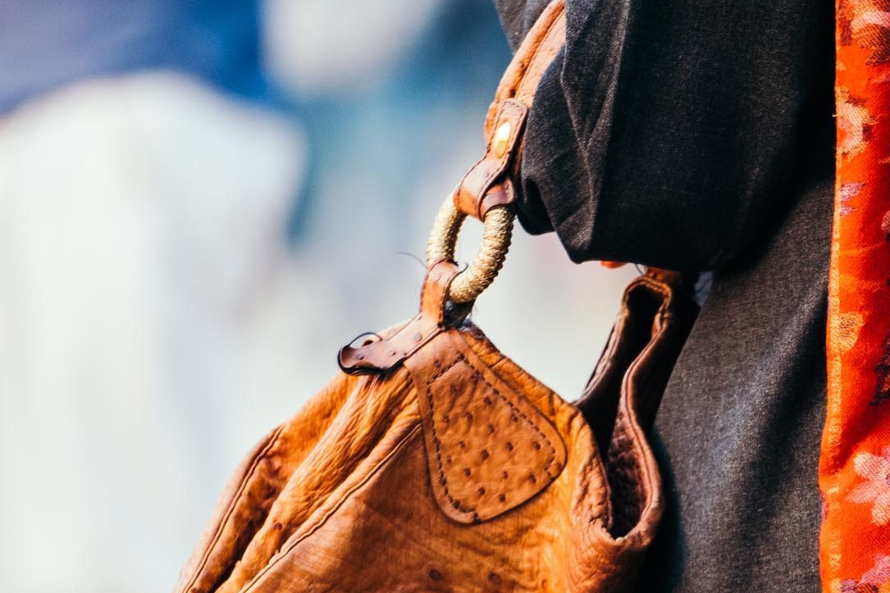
In this image, the depth of the bag handle strap is roughly 5 feet.
Looking through the camera, the woven ring handle is about 5 feet away.
Relative to the camera, the surface at (647, 42) sits at a depth of 4 feet.
From the lens, the surface at (760, 435) is about 5 feet away.
